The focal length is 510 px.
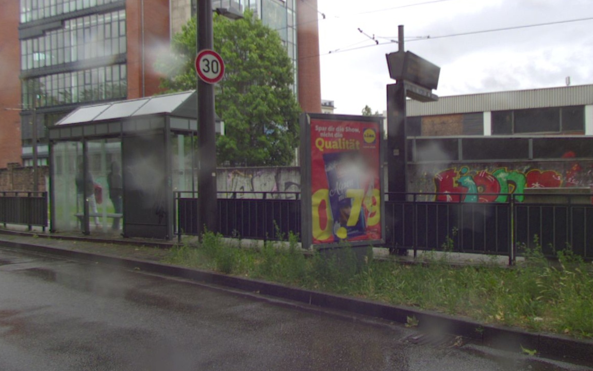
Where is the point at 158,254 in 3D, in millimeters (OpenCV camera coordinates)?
(-2637, 1273, 10023)

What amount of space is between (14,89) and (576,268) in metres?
48.2

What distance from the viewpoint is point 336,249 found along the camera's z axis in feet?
23.7

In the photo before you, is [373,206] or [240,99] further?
[240,99]

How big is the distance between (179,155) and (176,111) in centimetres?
89

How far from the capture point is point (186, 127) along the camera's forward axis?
11041 mm

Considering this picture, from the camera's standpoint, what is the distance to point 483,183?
16461 mm

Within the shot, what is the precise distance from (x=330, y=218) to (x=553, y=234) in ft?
9.88

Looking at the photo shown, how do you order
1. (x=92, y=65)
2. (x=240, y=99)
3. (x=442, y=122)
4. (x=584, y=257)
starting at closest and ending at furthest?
(x=584, y=257) → (x=442, y=122) → (x=240, y=99) → (x=92, y=65)

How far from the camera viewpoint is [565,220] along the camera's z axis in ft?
22.0

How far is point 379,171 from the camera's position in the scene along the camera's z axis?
24.8 feet

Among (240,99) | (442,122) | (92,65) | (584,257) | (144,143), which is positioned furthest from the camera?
(92,65)

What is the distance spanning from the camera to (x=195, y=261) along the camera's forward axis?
28.4 feet

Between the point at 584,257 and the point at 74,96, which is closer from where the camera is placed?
the point at 584,257

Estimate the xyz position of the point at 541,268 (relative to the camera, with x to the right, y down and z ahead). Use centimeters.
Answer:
(324, 106, 669)

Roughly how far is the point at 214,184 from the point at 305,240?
1578cm

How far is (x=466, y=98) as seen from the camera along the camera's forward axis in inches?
902

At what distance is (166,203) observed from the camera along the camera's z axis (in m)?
10.6

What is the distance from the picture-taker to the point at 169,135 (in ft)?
34.8

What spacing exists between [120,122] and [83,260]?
9.67 feet

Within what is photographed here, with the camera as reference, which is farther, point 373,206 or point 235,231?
point 235,231

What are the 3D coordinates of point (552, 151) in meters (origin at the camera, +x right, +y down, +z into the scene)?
(10.78, -1.39, 21.22)

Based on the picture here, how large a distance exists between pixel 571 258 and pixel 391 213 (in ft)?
8.40
